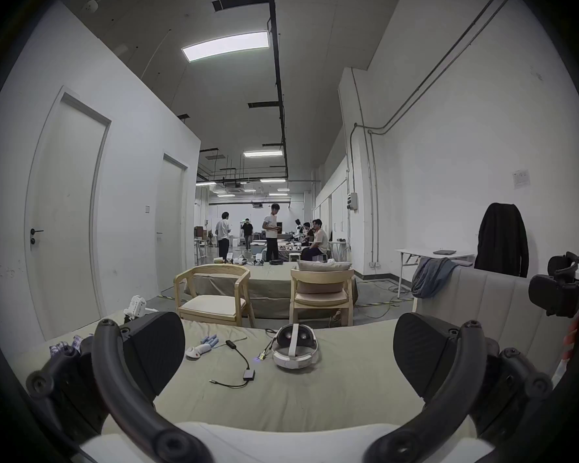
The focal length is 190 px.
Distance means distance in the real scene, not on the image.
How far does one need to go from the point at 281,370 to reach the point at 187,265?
342.3 cm

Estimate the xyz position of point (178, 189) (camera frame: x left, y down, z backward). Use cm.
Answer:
(211.9, -79.4, -309.9)

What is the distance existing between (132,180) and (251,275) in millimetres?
2028

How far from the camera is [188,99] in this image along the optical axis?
166.99 inches

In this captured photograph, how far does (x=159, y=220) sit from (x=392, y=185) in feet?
14.442

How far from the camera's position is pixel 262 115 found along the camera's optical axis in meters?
5.726

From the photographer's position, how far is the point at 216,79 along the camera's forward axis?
12.084 feet

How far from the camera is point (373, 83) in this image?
3404mm

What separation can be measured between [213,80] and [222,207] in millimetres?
4956

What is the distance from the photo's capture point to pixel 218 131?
252.62 inches

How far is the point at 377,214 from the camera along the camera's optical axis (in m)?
3.558

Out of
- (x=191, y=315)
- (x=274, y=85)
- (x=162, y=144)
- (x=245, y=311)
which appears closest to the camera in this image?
(x=191, y=315)

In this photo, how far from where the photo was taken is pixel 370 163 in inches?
140.59

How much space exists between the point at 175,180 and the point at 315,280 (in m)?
3.081

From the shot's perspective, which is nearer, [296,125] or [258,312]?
[258,312]

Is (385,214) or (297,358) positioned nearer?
(297,358)

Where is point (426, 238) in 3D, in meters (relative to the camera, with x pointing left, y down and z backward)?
(-2.150, 0.121, -2.400)

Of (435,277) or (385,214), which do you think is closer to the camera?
(435,277)

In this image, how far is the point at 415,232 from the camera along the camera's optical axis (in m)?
2.717

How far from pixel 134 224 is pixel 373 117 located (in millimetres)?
5066

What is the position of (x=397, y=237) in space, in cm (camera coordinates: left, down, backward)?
(-216.4, 12.3, -332.9)

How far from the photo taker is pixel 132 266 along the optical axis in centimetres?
184.7

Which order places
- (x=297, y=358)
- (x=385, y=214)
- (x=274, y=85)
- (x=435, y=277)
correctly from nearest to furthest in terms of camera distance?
(x=297, y=358)
(x=435, y=277)
(x=385, y=214)
(x=274, y=85)
